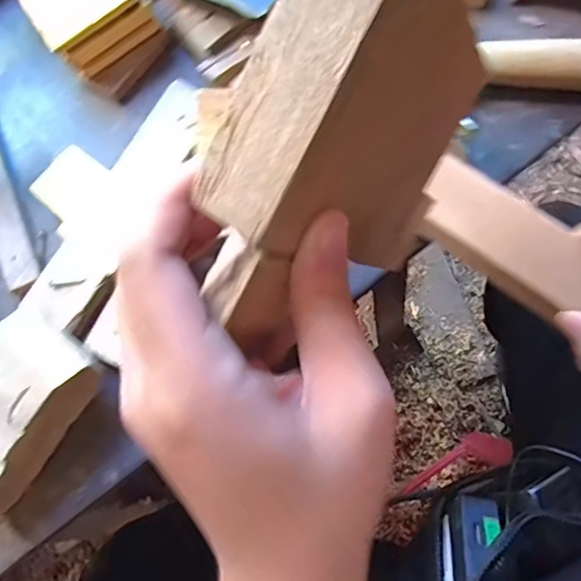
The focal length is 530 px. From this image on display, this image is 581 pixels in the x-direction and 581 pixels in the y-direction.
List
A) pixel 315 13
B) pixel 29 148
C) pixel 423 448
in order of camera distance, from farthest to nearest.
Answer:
pixel 423 448 > pixel 29 148 > pixel 315 13

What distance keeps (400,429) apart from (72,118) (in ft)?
2.528

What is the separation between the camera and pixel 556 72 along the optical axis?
343mm

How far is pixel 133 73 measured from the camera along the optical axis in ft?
1.349

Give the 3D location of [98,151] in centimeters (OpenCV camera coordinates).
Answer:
(-14.3, -10.5, 40.7)

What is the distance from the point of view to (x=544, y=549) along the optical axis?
0.369m

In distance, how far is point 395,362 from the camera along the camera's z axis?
3.251ft

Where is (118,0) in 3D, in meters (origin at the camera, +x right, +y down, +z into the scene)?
(-0.125, -0.213, 0.392)

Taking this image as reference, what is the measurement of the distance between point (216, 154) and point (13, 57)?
0.381m

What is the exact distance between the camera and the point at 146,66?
41.3 cm

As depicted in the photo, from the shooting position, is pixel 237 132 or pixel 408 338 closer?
pixel 237 132

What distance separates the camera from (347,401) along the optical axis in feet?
0.521

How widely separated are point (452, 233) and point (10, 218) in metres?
0.302

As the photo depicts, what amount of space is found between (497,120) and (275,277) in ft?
0.855

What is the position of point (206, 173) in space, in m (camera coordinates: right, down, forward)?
(-0.025, -0.035, 0.160)

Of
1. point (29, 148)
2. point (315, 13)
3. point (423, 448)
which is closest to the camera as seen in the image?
point (315, 13)

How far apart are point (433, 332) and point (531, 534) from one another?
641 millimetres

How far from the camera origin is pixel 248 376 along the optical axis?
0.510ft

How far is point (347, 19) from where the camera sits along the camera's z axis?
0.459ft

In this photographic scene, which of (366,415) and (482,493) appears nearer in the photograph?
(366,415)

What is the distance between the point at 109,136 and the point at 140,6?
0.325ft

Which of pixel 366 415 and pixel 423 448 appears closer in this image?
pixel 366 415

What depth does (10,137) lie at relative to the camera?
0.415m
